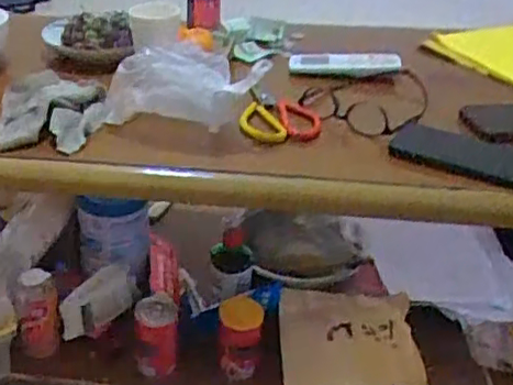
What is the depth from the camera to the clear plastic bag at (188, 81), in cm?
83.6
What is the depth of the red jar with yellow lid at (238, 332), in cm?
99.1
